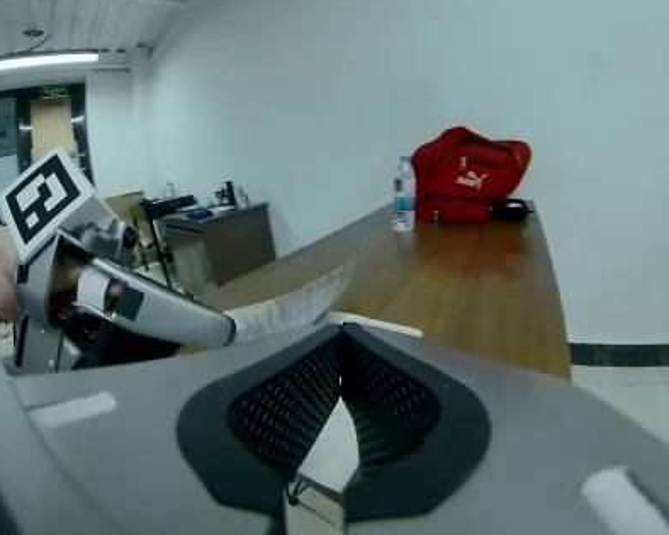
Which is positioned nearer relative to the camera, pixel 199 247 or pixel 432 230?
pixel 432 230

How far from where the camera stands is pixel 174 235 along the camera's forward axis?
1737 mm

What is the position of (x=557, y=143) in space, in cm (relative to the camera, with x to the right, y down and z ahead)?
(74.8, -36.9, 61.4)

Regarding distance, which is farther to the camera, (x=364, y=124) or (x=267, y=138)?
(x=267, y=138)

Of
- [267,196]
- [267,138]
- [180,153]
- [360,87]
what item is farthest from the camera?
[180,153]

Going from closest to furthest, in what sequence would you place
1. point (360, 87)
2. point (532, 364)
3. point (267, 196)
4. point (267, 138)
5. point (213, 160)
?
point (532, 364) → point (360, 87) → point (267, 138) → point (267, 196) → point (213, 160)

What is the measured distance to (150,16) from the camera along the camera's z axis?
63.68 inches

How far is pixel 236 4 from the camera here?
3.695 feet

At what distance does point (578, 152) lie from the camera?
584 mm

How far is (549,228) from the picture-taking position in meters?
0.748

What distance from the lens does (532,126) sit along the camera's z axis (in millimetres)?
639

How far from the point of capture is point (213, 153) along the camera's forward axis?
184.2cm

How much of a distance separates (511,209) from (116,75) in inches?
184.76

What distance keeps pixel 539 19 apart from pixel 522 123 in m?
0.378

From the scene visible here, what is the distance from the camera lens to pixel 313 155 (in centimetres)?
125.5

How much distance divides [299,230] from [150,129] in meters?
2.944

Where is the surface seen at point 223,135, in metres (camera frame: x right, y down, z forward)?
(-0.860, -0.964, 1.677)

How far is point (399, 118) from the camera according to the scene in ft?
2.970

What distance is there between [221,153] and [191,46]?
1.169 meters

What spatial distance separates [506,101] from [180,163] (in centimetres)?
279.7

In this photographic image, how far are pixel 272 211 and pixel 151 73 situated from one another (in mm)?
2905

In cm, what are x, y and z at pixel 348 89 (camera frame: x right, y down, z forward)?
(6.3, -80.2, 97.8)

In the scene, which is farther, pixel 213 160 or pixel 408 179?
pixel 213 160
